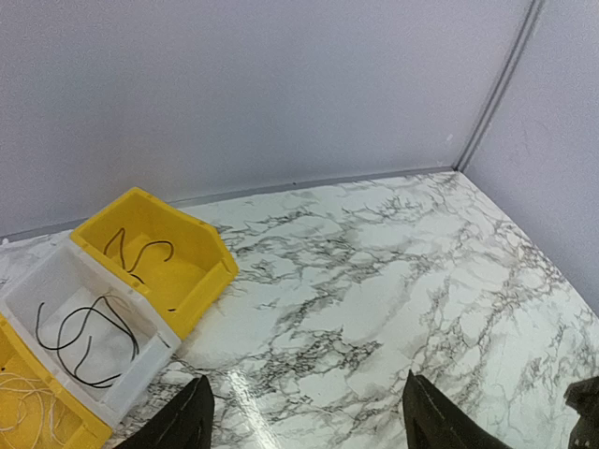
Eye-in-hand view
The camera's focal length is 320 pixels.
### Imagine wiping the image blank with a sideways stroke beginning at the right border. Does the yellow bin at 169,254 vanish ahead of the centre point?
No.

### To centre the yellow bin at 169,254 in the photo, should the camera be panned left or right?
Left.

